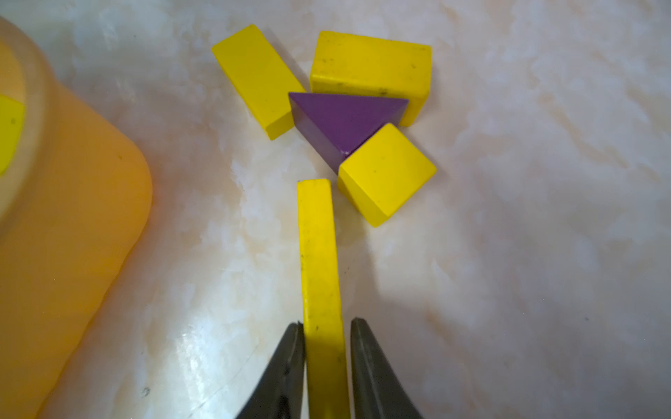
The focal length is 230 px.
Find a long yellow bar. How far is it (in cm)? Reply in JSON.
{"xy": [322, 310], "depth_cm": 8.8}
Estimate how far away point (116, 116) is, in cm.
14.0
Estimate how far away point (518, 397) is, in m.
0.10
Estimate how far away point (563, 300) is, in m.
0.11
